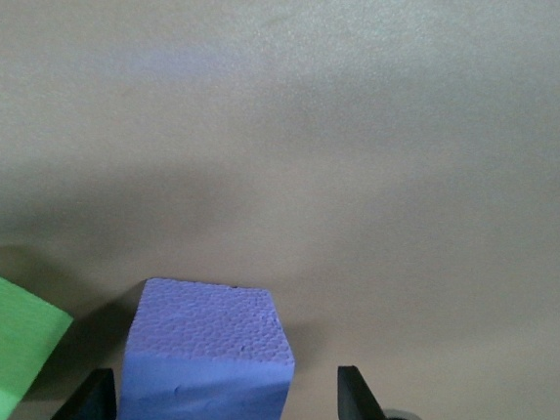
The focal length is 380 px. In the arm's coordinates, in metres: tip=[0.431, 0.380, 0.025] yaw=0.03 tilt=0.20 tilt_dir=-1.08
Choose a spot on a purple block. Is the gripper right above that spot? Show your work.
Purple block: pixel (207, 373)
Going straight down, the gripper lands at: (227, 373)
Gap right in the image ≈ -0.006 m
Gap up in the image ≈ 0.023 m
Image right, in the arm's axes = (cos(yaw), sin(yaw)) = (cos(0.03), sin(0.03)) = (1.000, 0.030)
Image up, in the arm's axes = (-sin(yaw), cos(yaw)) = (-0.030, 1.000)
Move = gap right * image right + gap up * image up = -0.006 * (1.000, 0.030) + 0.023 * (-0.030, 1.000) = (-0.007, 0.023) m
Goal = tip + move = (0.431, 0.380) + (-0.007, 0.023) = (0.424, 0.403) m
Length of the move = sqrt((-0.007)^2 + 0.023^2) = 0.024 m
Lined up (within 0.02 m)? 0.024 >= 0.02, so no
